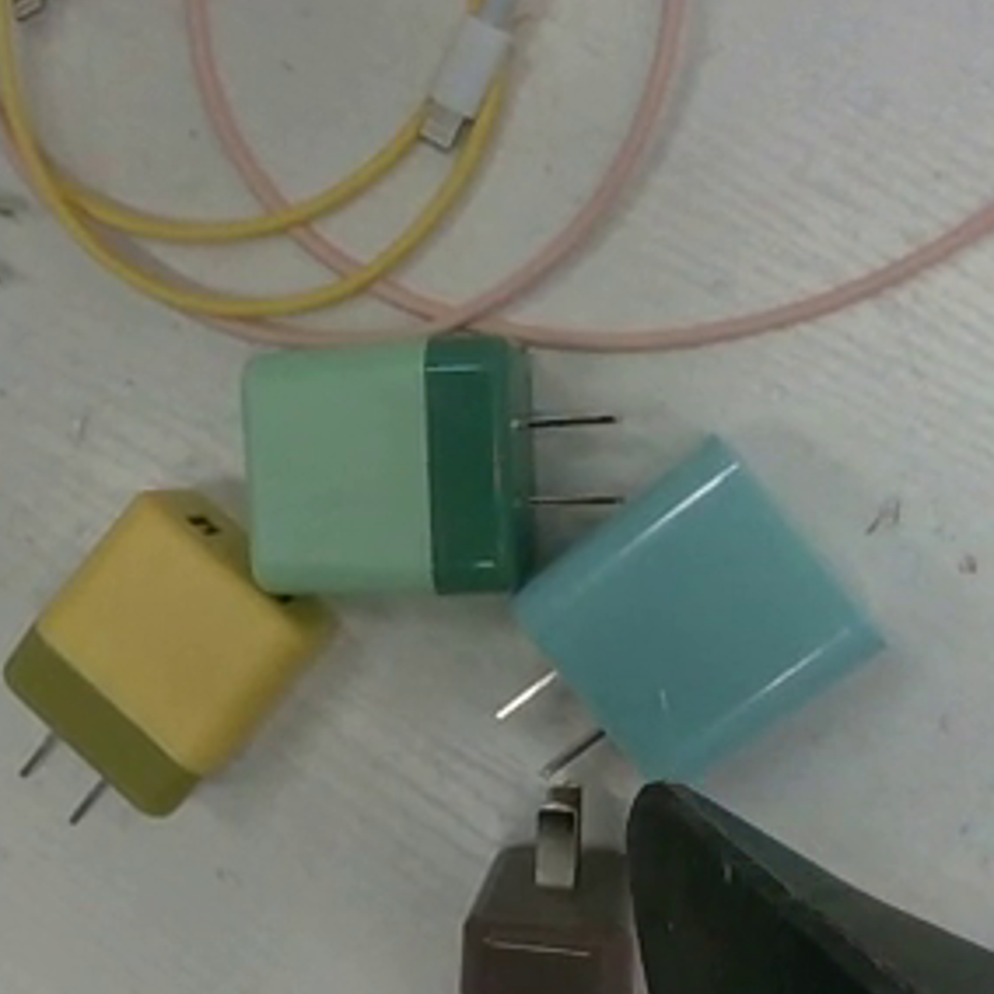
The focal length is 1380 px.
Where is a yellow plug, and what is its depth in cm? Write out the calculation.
Location: (155, 666)
Edge pixels: (61, 594), (243, 742)
Apparent span = sqrt((243 - 61)**2 + (742 - 594)**2) = 235 px
Real span ~ 4.1 cm
Distance from the camera = focal length * real span / apparent span = 1380 * 4.1 / 235 = 24.1 cm
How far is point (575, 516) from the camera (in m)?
0.237
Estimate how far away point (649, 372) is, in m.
0.230
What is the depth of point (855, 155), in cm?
21.5
